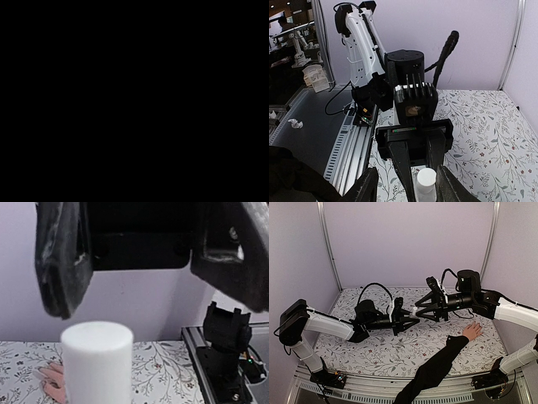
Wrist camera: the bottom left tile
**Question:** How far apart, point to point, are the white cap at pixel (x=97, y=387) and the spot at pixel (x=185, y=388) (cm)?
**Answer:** 47.0 centimetres

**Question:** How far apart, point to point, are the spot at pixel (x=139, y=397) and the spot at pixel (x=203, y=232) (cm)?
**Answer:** 41.0 centimetres

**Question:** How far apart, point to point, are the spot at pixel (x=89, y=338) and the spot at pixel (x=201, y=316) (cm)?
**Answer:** 70.3 centimetres

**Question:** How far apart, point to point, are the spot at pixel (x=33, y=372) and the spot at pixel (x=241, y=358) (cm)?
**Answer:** 45.9 centimetres

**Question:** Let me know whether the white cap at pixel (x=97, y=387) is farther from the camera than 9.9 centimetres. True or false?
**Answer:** False

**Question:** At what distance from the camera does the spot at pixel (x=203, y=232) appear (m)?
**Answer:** 0.109 metres

